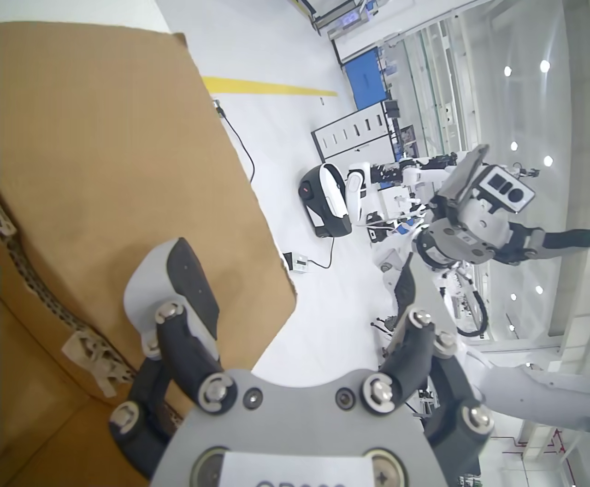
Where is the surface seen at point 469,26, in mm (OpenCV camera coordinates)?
(4233, -5492, 4917)

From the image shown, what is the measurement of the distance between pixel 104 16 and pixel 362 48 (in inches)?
269.09

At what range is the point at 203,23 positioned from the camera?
141.9 cm

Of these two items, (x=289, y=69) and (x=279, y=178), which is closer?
(x=279, y=178)

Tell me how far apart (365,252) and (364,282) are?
2.196ft

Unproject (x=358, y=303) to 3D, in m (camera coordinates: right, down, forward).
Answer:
(0.781, 0.816, 3.000)

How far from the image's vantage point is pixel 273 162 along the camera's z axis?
191.0cm

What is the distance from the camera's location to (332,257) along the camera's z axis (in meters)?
2.57

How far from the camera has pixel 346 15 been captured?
425.6cm

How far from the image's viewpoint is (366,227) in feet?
14.86

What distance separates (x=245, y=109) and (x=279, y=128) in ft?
1.52

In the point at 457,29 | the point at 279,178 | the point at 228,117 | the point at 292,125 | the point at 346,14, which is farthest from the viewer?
the point at 457,29

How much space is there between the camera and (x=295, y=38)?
2942 mm

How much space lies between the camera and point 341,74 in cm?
529.3

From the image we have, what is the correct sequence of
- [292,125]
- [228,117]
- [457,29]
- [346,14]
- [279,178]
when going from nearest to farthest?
[228,117] → [279,178] → [292,125] → [346,14] → [457,29]

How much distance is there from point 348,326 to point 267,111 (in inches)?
93.44

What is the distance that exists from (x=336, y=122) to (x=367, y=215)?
2.63 m

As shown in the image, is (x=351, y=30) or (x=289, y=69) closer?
(x=289, y=69)

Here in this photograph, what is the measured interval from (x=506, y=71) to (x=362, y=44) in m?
3.70

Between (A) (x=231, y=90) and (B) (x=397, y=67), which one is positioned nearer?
(A) (x=231, y=90)

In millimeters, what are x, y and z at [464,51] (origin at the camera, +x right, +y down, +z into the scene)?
(4257, -5016, 5253)

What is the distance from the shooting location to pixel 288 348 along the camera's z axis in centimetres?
154.0

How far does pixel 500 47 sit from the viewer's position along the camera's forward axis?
4.78 metres
